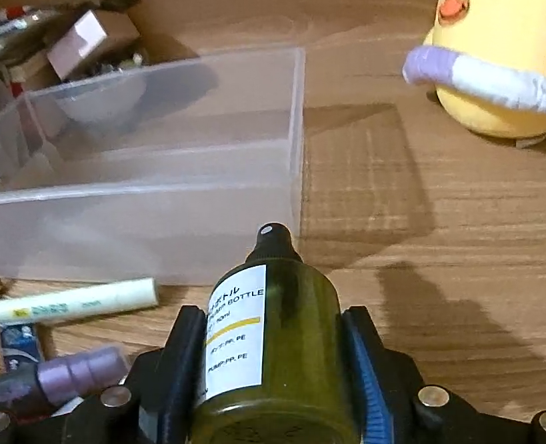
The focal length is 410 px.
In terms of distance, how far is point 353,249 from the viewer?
23.0 cm

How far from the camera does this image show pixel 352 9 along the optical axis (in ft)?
1.169

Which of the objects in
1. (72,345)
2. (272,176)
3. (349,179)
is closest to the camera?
(272,176)

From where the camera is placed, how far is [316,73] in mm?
407

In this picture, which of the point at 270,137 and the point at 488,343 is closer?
the point at 488,343

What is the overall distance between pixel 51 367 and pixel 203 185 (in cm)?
11.4

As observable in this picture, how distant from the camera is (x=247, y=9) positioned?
371 mm

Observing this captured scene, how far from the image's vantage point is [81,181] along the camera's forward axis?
0.326m

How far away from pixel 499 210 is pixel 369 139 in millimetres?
119

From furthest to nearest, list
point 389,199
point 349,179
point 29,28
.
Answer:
point 29,28
point 349,179
point 389,199

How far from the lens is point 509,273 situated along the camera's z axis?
19.8 cm

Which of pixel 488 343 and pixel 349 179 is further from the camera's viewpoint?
pixel 349 179

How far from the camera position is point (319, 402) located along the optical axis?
79mm

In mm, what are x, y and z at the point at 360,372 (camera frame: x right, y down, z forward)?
(20, 35, 89)

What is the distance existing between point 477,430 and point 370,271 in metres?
0.153

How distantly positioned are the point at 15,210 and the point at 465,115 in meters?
0.298

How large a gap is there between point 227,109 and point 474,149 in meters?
0.195

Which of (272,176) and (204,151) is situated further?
(204,151)

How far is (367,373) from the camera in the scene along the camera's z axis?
0.086 meters

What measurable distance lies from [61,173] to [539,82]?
385 millimetres

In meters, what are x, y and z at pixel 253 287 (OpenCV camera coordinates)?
(-0.005, 0.017, 0.106)

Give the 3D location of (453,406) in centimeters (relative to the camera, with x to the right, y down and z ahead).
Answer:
(3.7, 3.7, 7.2)

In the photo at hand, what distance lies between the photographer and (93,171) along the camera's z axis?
33.4 cm
